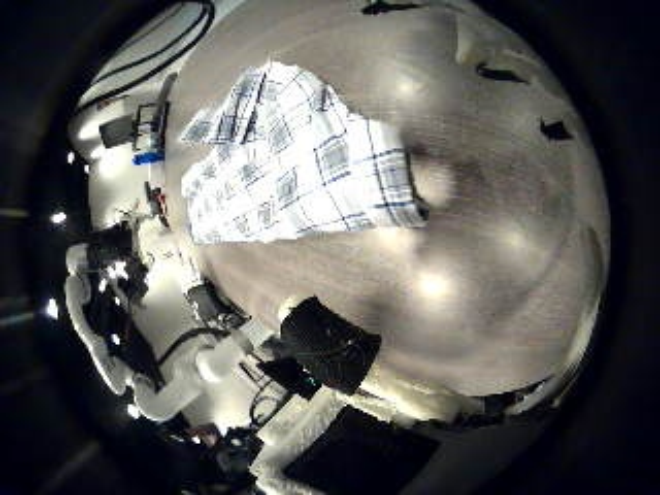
- depth from camera for the surface at column 205, row 361
Measure in centimetres. A rough figure will do. Format: JSON
- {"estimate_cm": 31}
- Tell me the distance from the viewpoint to the surface at column 267, row 368. Measure in centimetres. A rough figure will do. Format: JSON
- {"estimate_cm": 46}
- how far away is the surface at column 238, row 359 from the camera in this shot
Measure in centimetres. A rough figure will do. Format: JSON
- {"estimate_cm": 38}
